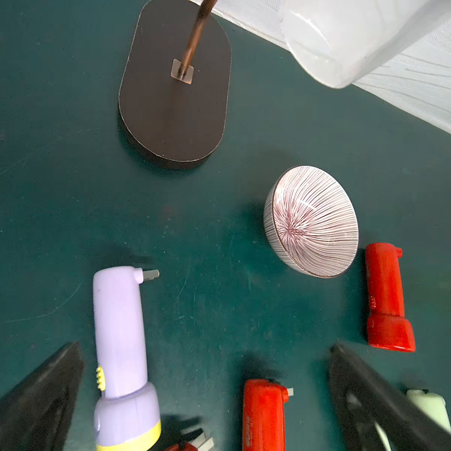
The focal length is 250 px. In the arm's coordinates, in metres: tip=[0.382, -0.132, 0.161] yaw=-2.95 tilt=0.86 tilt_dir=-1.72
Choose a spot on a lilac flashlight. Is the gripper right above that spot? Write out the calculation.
Lilac flashlight: at (119, 332)
Where the gripper would land: (146, 330)
Error right in the picture ≈ -0.025 m
Error up in the picture ≈ 0.002 m
Picture right, in the arm's axes = (cos(yaw), sin(yaw)) = (cos(-2.95), sin(-2.95)) = (-0.982, -0.190)
Picture up, in the arm's axes = (-sin(yaw), cos(yaw)) = (0.190, -0.982)
Move = error right * picture right + error up * picture up = -0.025 * (-0.982, -0.190) + 0.002 * (0.190, -0.982) = (0.025, 0.003) m
New position = tip + move = (0.382, -0.132) + (0.025, 0.003) = (0.407, -0.129) m
Length of the move = sqrt(0.025^2 + 0.003^2) = 0.025 m
Lined up (within 0.02 m)? 0.025 >= 0.02, so no
